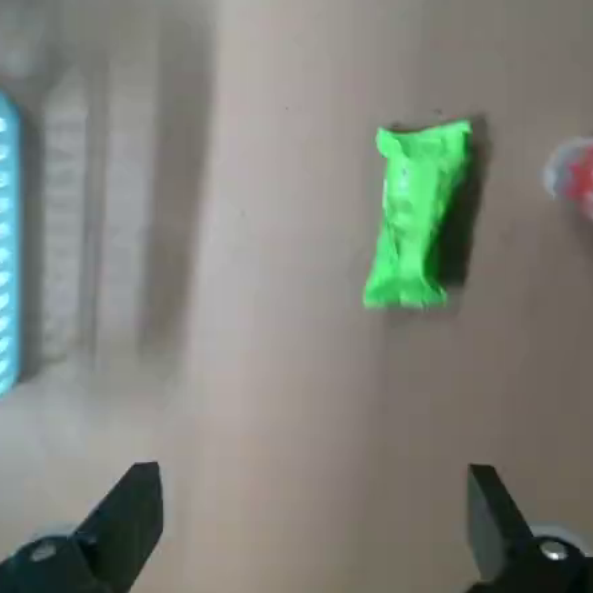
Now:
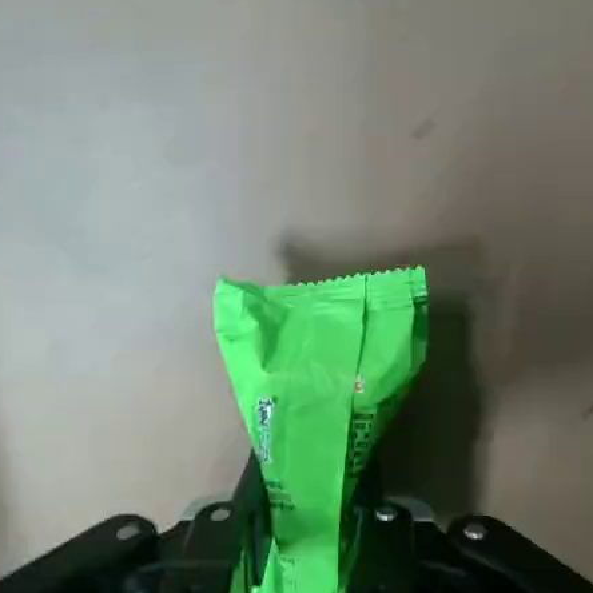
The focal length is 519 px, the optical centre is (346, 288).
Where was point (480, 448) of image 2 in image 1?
[459, 282]
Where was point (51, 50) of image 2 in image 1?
[272, 73]
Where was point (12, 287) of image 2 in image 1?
[218, 192]
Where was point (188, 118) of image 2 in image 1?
[334, 109]
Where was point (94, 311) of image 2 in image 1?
[263, 206]
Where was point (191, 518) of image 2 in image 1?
on the gripper
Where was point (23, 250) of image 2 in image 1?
[230, 171]
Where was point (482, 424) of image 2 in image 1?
[461, 268]
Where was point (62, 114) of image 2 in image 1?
[270, 103]
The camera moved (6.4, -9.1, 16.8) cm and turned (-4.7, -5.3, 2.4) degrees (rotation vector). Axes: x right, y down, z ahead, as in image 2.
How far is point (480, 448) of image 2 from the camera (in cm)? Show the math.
Same point in image 1: (459, 282)
Lens distortion: small
Without the rotation = (459, 282) rotated by (4.7, 5.3, -2.4) degrees = (510, 233)
Disparity in y = 233 - 448 = -215 px
Pixels from centre = 233 - 288 = -55 px
Depth = (focal length * move down - pixels from centre * move ahead) / disparity = (519 * (-9.1) - (-55) * 16.8) / (-215) = (-4722.9 - (-924)) / (-215) = -3798.9 / (-215) = 17.7 cm
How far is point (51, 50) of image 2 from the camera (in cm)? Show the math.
Same point in image 1: (272, 73)
Lens distortion: small
Without the rotation = (272, 73) rotated by (4.7, 5.3, -2.4) degrees = (309, 26)
Disparity in x = 309 - 51 = 258 px
Pixels from centre = 309 - 346 = -37 px
Depth = (focal length * move right - pixels from centre * move ahead) / disparity = (519 * 6.4 - (-37) * 16.8) / 258 = (3321.6 - (-621.6)) / 258 = 3943.2 / 258 = 15.3 cm
